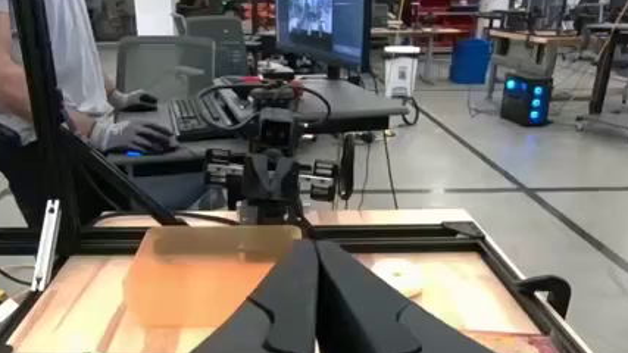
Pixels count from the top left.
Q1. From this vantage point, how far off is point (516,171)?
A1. around 3.709 meters

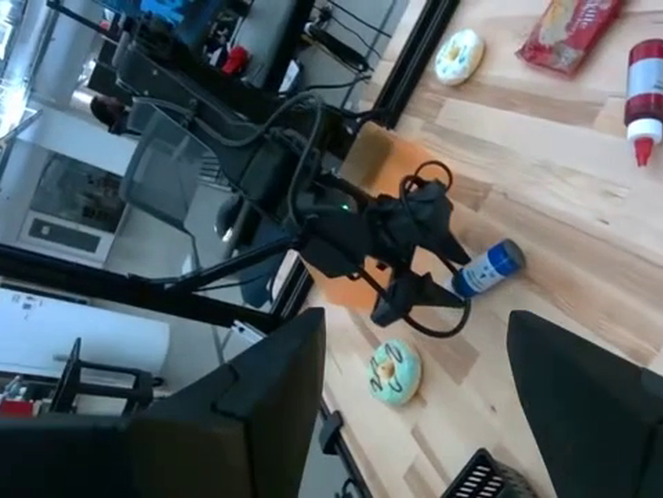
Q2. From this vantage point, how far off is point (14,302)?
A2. around 3.776 meters

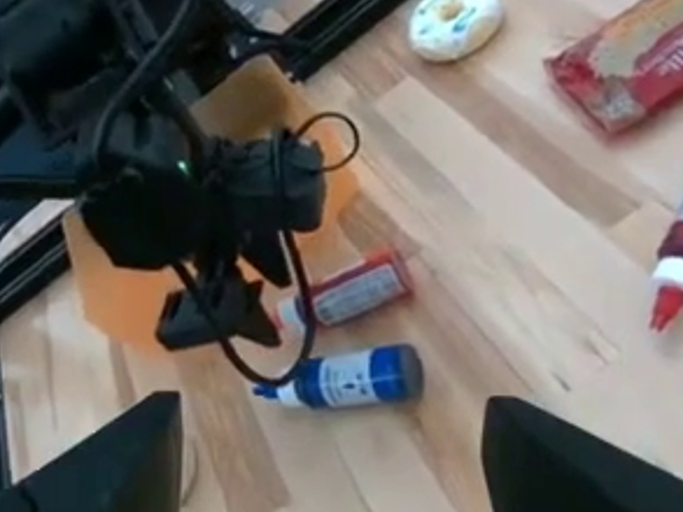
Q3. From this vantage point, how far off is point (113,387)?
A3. around 0.638 meters

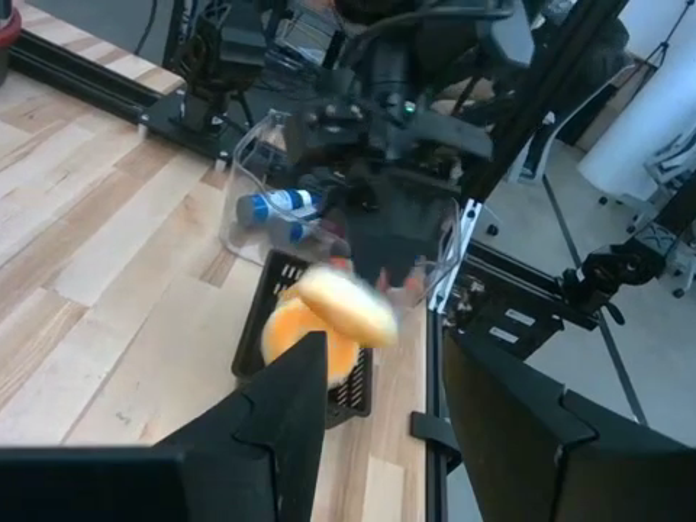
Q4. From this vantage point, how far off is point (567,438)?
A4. around 0.059 meters

